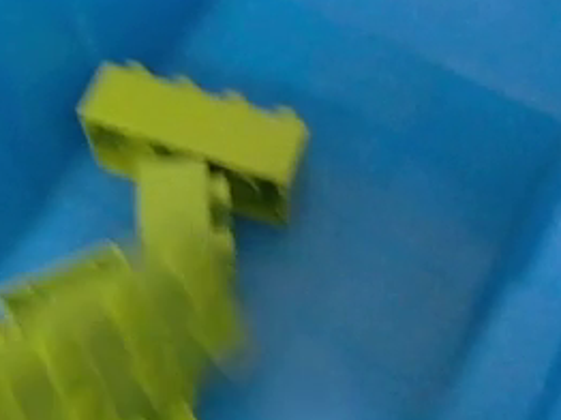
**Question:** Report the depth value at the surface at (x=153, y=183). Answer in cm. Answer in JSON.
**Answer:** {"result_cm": 22.6}

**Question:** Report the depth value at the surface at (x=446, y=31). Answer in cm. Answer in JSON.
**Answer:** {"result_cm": 26.5}

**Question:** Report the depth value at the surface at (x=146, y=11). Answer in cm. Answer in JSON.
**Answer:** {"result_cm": 25.6}

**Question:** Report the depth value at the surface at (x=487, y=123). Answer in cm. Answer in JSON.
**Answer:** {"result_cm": 27.1}

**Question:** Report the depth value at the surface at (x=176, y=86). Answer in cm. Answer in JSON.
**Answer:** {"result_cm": 24.0}

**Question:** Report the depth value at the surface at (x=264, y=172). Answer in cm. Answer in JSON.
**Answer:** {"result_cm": 22.8}

